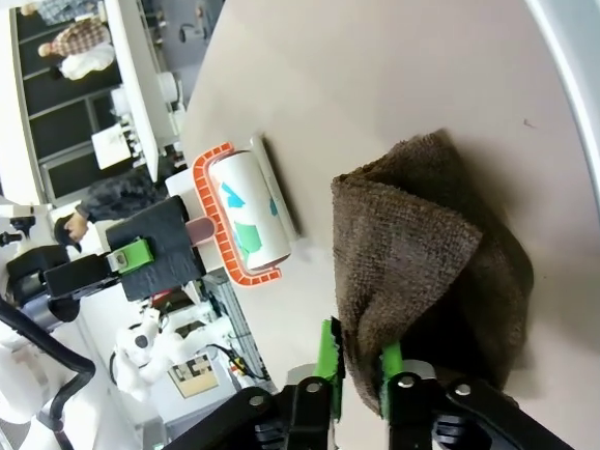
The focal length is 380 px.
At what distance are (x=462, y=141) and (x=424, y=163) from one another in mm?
26

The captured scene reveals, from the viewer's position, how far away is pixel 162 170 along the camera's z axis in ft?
5.49

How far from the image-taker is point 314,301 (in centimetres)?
38.2

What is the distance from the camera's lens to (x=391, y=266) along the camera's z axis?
114 millimetres

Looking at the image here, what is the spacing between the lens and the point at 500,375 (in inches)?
5.51

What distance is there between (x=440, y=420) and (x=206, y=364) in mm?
3004

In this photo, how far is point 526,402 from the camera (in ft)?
0.51

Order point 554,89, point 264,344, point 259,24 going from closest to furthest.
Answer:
point 554,89 → point 259,24 → point 264,344

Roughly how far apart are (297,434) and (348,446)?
0.46 meters

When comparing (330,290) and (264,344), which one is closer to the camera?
(330,290)

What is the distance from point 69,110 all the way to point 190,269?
6246 millimetres

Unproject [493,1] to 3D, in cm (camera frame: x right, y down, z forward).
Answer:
(7.2, -8.2, 10.9)

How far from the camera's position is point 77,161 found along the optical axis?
206.17 inches

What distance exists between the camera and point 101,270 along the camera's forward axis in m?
0.31

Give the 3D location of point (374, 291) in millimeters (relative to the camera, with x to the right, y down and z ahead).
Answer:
(24, 21, 119)

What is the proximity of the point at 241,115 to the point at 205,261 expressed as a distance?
15.6 cm

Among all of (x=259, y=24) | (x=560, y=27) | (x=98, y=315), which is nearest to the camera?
(x=560, y=27)

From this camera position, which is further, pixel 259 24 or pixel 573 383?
pixel 259 24

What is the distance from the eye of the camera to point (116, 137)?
4438 millimetres

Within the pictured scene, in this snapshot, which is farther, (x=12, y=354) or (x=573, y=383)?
(x=12, y=354)

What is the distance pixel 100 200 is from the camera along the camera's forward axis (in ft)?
7.02

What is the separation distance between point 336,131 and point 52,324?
12.78 inches

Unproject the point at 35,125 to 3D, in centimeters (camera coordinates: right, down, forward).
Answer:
(-418.8, -161.4, 485.9)
